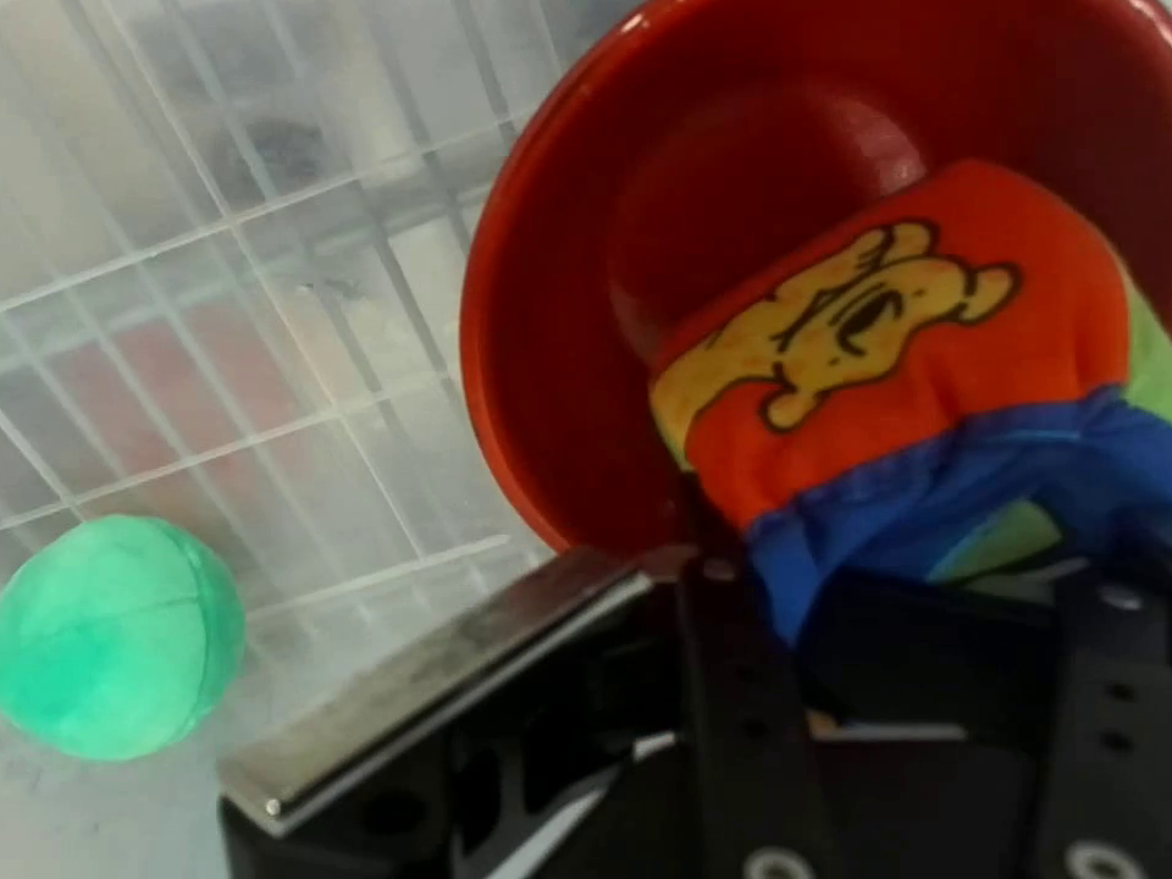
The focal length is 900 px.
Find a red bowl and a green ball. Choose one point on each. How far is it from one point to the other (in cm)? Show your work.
Red bowl: pixel (748, 114), depth ≈ 19.7 cm
Green ball: pixel (109, 642), depth ≈ 22.1 cm
Difference in the image plane ≈ 19.6 cm
Depth difference = 22.1 − 19.7 = 2.4 cm
Straight-line distance = √(difference in the image plane² + depth difference²) = √(19.6² + 2.4²) = 19.7 cm
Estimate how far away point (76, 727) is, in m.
0.224
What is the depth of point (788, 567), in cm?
12.1
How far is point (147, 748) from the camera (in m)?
0.236
